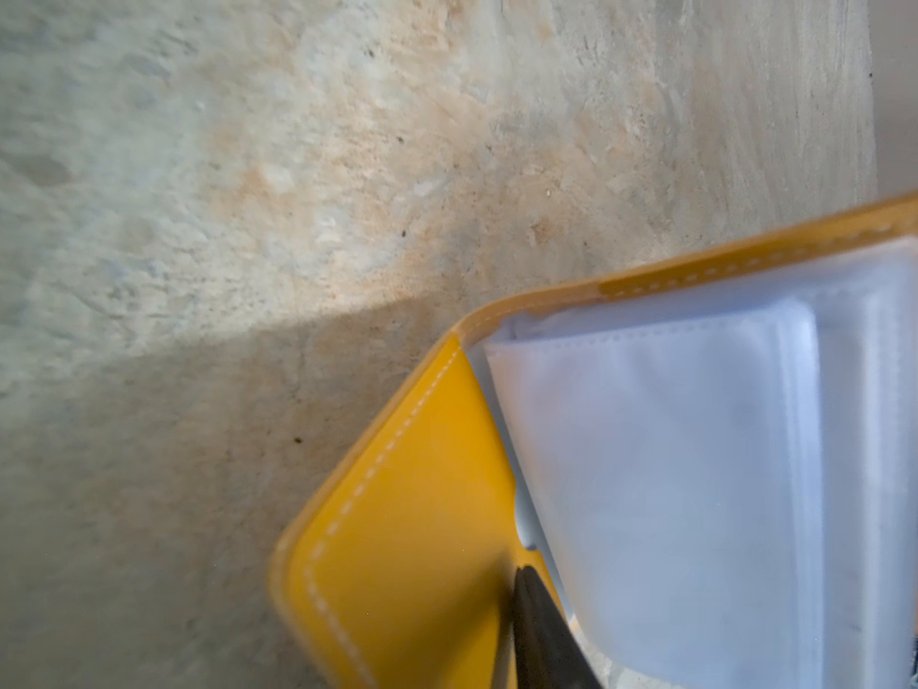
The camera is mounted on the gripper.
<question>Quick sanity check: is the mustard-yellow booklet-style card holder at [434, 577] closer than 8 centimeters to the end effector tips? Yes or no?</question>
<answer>Yes.</answer>
